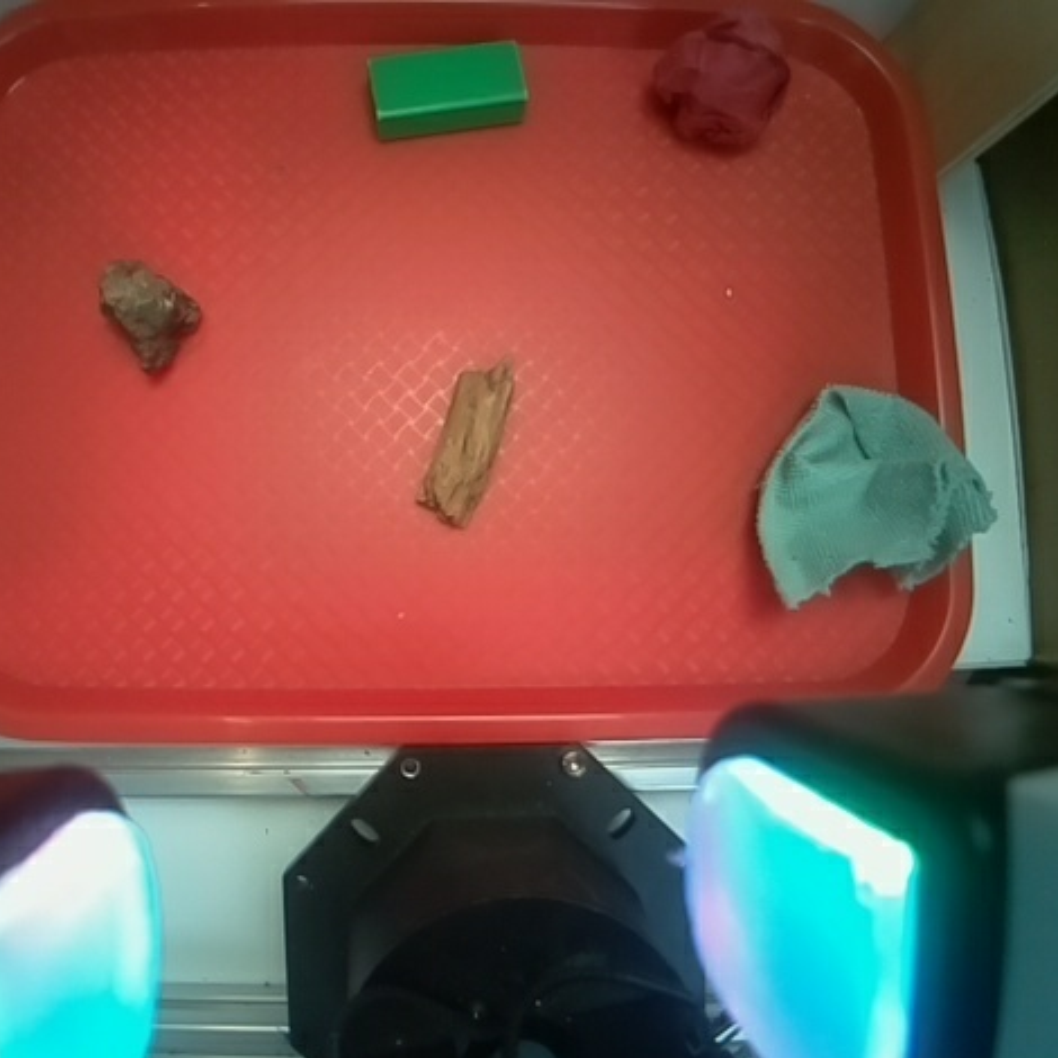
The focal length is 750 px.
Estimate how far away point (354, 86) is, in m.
0.30
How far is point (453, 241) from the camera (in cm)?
29.7
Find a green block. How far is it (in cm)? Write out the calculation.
Location: (464, 88)
Opposite edges: (374, 100), (524, 80)
Span in the image = sqrt((524 - 374)^2 + (100 - 80)^2) = 151 px
True span: about 6.1 cm
Depth = focal length * true span / span in the image = 750 * 6.1 / 151 = 30.3 cm
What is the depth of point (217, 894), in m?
0.28
